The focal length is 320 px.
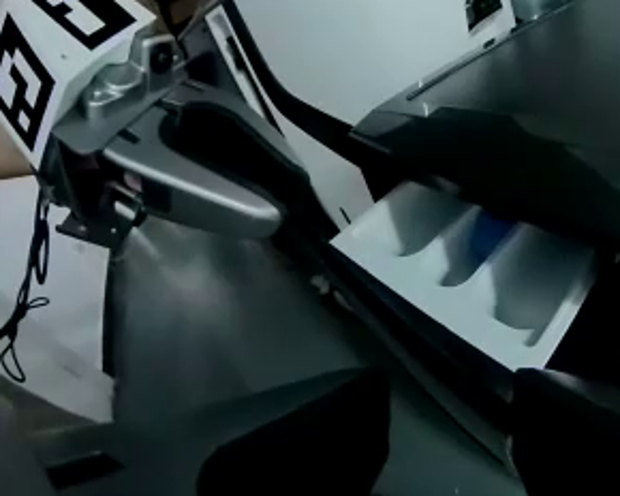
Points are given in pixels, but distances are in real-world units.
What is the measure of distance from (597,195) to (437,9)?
0.43 metres

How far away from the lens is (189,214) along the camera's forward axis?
178 mm

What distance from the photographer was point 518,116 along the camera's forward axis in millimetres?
144

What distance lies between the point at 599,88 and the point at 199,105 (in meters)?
0.25

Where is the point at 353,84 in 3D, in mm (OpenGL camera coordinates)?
(50, 234, -436)

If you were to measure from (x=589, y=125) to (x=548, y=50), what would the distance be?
0.471 feet

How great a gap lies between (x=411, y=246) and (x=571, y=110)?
0.408ft

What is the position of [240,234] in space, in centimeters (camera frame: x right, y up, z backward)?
(-3.7, 0.7, -18.3)

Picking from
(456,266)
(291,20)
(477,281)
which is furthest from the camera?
(291,20)

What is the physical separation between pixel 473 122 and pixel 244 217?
138 mm

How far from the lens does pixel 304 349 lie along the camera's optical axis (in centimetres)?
118.6

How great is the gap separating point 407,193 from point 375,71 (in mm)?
307

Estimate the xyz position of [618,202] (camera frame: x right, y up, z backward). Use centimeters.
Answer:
(10.8, 1.4, -7.8)

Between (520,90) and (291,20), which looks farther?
(291,20)

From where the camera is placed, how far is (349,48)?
399mm

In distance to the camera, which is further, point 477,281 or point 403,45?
point 403,45

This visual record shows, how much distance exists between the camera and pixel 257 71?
53.0cm

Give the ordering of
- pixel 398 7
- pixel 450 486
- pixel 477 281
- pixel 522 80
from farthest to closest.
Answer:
pixel 450 486, pixel 398 7, pixel 522 80, pixel 477 281

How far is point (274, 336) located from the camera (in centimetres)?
129.9

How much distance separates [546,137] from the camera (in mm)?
121

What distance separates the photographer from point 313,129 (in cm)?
54.9

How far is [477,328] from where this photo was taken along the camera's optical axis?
0.12m

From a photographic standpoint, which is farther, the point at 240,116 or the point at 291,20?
the point at 291,20
